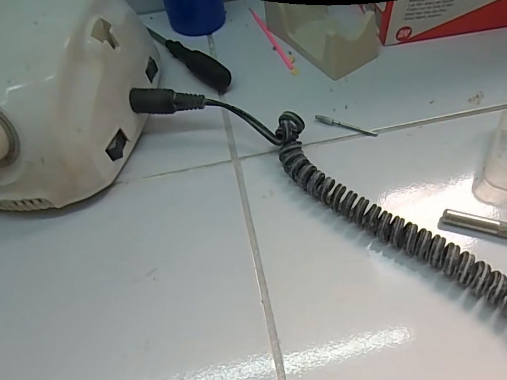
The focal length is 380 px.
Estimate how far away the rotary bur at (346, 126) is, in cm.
26.0
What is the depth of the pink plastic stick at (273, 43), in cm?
31.7
